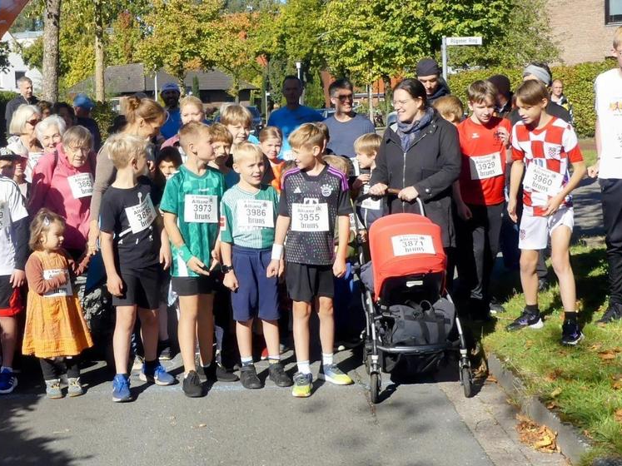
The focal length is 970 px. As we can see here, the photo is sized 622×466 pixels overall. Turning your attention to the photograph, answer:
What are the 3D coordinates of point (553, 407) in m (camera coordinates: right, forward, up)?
(1.49, 6.06, -1.08)

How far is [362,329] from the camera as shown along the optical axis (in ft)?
26.3

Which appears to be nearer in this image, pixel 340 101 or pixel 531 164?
pixel 531 164

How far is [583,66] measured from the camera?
3546 cm

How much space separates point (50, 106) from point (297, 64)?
4859cm

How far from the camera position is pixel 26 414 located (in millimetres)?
6577

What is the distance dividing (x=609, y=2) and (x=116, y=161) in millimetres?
40344

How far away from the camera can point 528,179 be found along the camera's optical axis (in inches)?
294

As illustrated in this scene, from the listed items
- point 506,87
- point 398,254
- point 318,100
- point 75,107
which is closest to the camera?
point 398,254

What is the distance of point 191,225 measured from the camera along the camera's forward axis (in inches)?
273

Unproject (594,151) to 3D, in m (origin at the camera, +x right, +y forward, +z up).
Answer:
(7.36, 25.60, 2.13)

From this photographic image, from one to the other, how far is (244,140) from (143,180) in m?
1.21

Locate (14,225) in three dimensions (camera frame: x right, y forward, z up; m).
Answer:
(-2.20, 7.12, 0.05)

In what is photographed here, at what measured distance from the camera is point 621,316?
765 cm

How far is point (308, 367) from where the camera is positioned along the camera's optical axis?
22.9ft

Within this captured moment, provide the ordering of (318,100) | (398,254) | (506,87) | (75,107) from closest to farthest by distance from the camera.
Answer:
(398,254), (506,87), (75,107), (318,100)

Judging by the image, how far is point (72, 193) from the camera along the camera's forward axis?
7577mm

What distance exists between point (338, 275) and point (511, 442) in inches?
66.6

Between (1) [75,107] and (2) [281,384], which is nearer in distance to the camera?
(2) [281,384]

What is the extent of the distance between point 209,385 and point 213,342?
1.06 ft

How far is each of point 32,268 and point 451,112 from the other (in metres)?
3.74

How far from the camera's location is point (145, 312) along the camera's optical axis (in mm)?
7162

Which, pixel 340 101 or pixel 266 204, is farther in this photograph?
pixel 340 101
